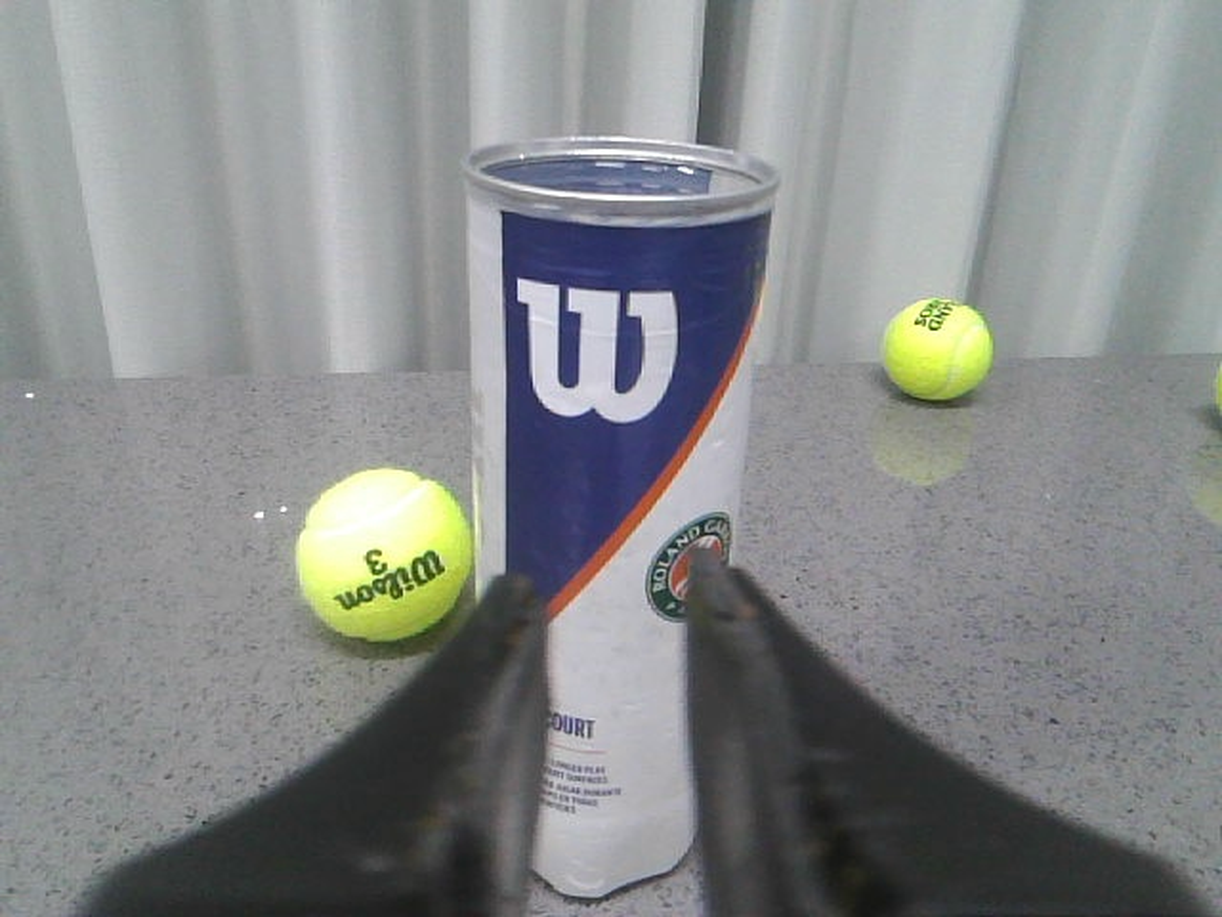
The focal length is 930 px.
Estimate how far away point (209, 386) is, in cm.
60.6
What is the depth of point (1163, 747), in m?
0.347
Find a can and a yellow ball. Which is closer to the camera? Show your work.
Can: pixel (617, 249), depth ~ 19.3 cm
Yellow ball: pixel (384, 543), depth ~ 35.4 cm
Compare the depths: 19.3 < 35.4
Answer: can
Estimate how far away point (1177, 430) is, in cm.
60.1
